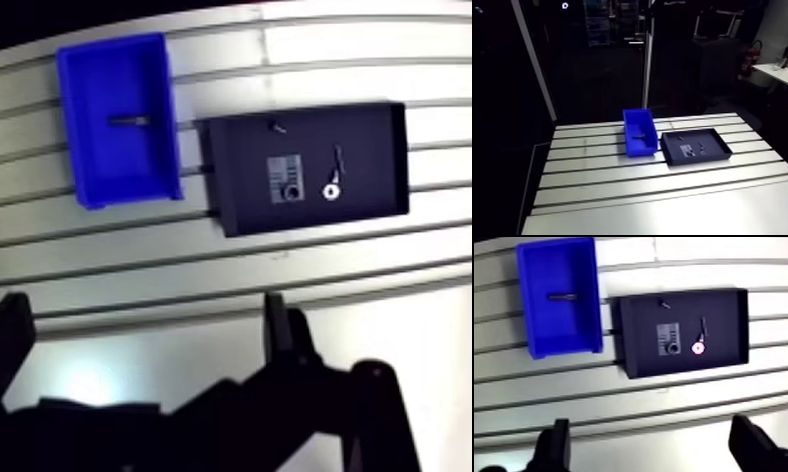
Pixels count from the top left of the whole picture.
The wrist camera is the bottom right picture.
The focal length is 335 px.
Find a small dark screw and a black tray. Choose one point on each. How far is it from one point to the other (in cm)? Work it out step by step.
Small dark screw: pixel (700, 328), depth: about 51.5 cm
Black tray: pixel (725, 311), depth: about 50.8 cm
Gap in the image plane: about 5.2 cm
Depth gap = 51.5 - 50.8 = 0.7 cm
Distance = sqrt(gap in the image plane^2 + depth gap^2) = sqrt(5.2^2 + 0.7^2) = 5.2 cm
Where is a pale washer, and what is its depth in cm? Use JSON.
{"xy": [697, 348], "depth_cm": 52.3}
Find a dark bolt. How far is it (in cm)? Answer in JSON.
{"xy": [563, 297], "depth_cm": 48.4}
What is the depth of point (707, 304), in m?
0.504
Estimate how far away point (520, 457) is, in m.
0.576
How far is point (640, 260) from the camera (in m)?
0.481
